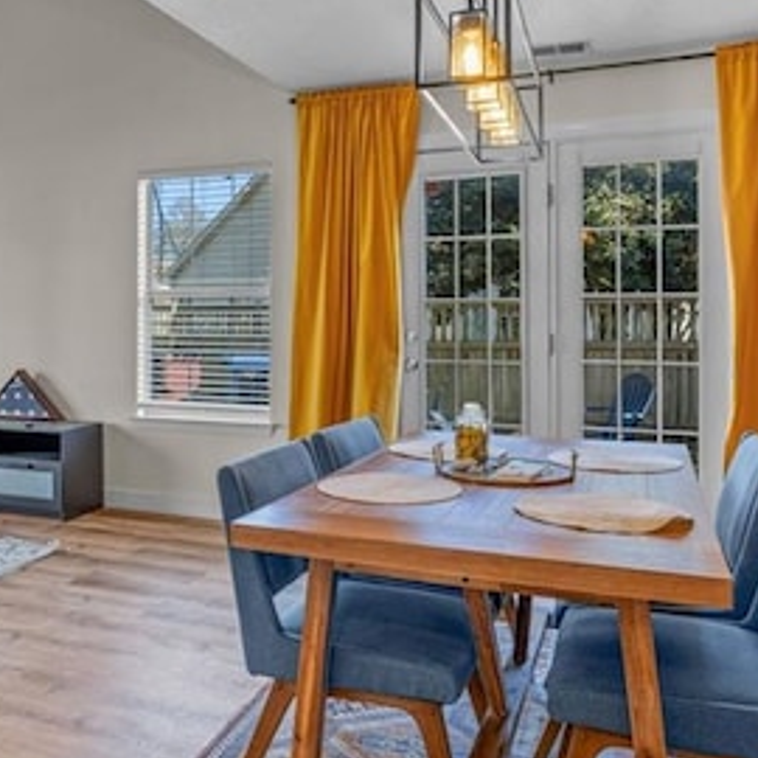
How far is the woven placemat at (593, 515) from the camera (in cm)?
194.8
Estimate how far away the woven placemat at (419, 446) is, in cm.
288.3
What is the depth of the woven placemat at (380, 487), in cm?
221.7
